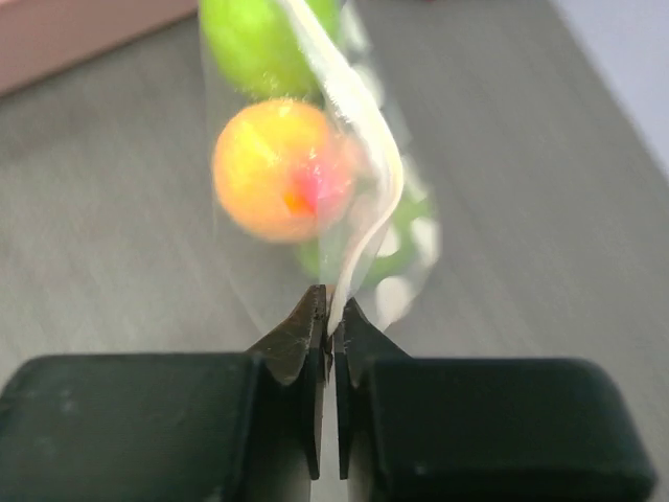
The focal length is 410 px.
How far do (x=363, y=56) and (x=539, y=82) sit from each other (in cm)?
21.3

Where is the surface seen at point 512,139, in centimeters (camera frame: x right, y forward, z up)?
(18.7, 43.2, 11.8)

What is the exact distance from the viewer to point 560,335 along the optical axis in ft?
1.27

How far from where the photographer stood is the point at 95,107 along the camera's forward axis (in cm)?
32.7

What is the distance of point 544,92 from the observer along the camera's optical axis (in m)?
0.46

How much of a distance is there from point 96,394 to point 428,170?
0.39m

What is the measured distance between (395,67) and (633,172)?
0.991 feet

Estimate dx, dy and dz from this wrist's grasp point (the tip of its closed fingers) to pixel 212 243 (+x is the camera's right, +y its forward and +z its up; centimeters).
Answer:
(-9.5, 17.5, 2.4)

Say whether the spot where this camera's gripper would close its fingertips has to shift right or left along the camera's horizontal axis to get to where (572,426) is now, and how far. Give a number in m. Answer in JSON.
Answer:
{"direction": "right", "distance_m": 0.021}

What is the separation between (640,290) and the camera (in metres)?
0.43

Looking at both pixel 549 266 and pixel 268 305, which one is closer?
pixel 268 305

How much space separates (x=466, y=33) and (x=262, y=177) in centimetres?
37.3

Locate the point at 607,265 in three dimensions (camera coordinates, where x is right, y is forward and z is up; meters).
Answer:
(0.283, 0.423, -0.015)

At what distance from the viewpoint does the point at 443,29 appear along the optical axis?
444 millimetres

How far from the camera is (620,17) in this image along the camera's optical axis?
43.2 cm

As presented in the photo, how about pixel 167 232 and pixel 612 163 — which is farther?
pixel 612 163

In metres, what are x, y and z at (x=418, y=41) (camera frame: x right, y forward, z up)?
(0.087, 0.431, 0.222)

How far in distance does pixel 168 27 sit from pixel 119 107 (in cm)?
8.9

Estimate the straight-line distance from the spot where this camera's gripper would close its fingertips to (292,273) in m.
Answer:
0.19

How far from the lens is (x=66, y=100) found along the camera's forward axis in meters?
0.32

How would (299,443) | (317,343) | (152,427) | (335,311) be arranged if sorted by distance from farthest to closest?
(335,311) > (317,343) > (299,443) > (152,427)

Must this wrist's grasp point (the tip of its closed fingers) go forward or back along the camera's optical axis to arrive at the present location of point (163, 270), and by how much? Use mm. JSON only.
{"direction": "forward", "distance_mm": 161}

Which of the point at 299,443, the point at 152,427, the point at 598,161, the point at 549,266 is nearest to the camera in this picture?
the point at 152,427

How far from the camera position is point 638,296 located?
0.42 m

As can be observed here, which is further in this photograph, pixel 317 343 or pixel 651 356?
pixel 651 356

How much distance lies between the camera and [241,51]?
21.1 centimetres

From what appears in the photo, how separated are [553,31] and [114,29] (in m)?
0.47
